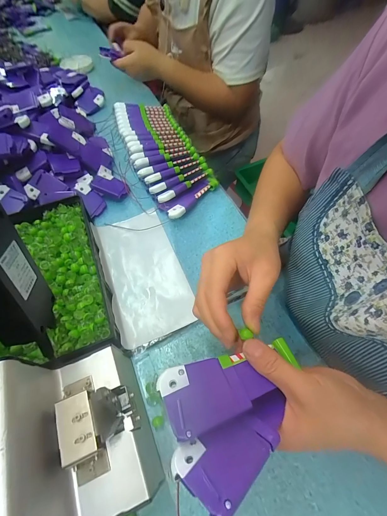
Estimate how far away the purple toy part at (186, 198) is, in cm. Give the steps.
Endpoints: (166, 212), (217, 182)
True size ≈ 10.3 cm
Size in the image = √((217 − 166)² + (212 − 182)²) = 59 px
Focal length ≈ 250 px
Distance = focal length × true size / size in the image = 250 × 10.3 / 59 = 43.6 cm
